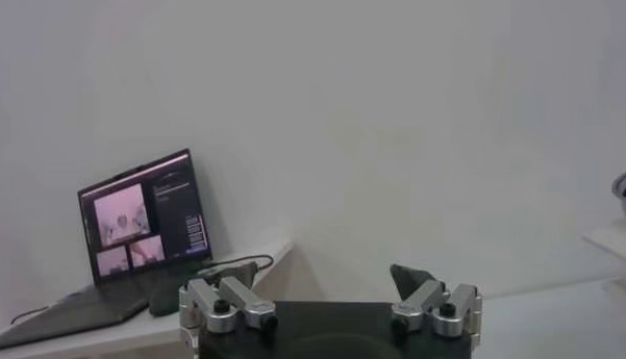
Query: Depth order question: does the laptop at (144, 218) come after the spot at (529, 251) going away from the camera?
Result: Yes
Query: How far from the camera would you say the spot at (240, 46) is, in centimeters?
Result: 75.4
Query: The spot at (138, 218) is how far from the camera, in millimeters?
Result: 836
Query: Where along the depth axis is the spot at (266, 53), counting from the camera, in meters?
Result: 0.737
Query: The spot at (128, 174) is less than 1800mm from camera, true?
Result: Yes
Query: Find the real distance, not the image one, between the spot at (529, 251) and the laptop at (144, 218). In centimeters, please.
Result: 83.3
